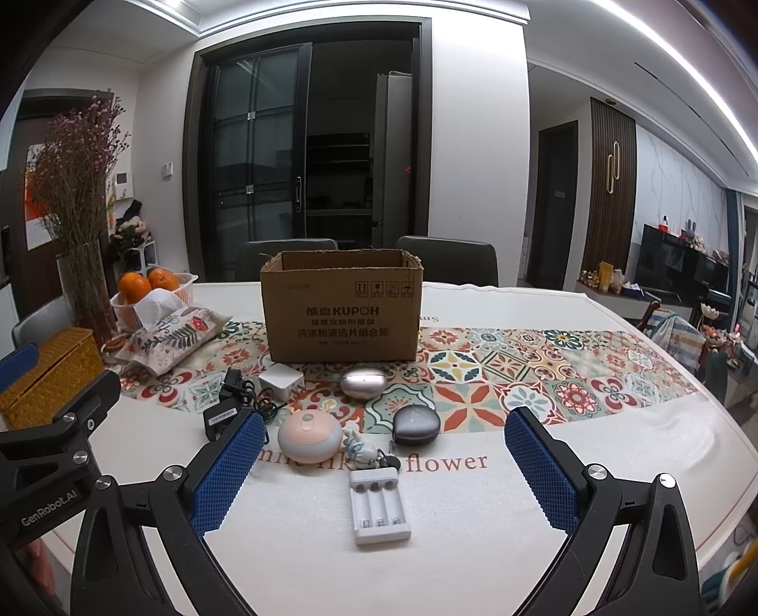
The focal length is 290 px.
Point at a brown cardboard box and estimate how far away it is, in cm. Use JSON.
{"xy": [330, 304], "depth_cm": 39.8}
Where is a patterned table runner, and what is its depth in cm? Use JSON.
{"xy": [474, 375], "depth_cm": 42.4}
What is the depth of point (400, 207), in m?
1.691
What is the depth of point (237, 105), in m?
1.278
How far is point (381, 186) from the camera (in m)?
1.667
